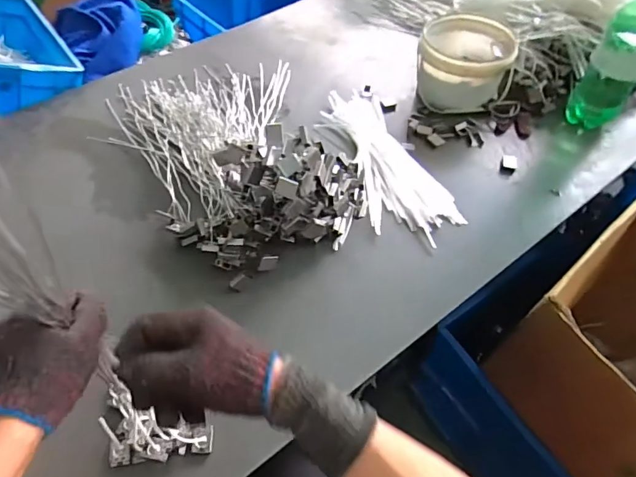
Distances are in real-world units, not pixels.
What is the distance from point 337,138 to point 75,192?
1.891ft

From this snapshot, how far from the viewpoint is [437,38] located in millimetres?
1309

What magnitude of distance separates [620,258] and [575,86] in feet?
1.512

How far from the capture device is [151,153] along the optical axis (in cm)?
101.9

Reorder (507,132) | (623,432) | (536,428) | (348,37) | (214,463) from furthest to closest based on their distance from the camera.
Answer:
(348,37), (507,132), (536,428), (623,432), (214,463)

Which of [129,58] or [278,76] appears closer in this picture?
[278,76]

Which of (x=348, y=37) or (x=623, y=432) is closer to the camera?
(x=623, y=432)

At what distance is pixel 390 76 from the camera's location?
126.0 cm

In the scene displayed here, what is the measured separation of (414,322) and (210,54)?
3.204 ft

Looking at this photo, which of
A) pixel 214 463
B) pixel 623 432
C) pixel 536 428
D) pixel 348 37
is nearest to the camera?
pixel 214 463

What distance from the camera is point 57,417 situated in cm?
36.1

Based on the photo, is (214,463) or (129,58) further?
(129,58)

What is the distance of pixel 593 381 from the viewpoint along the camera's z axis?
80.1 cm

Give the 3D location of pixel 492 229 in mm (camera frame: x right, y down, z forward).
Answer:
(347, -18, 957)

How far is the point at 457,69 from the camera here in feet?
3.672

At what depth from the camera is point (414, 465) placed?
1.262 feet

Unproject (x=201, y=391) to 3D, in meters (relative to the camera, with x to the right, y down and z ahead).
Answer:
(-0.091, 0.119, 0.360)

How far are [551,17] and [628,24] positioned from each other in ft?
0.740

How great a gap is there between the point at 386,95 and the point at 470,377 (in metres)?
0.734

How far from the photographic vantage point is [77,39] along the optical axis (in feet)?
4.899

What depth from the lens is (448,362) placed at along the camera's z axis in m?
1.232

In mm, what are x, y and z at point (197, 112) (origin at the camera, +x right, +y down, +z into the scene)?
(-278, -290, 1077)

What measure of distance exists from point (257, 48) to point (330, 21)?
338 mm
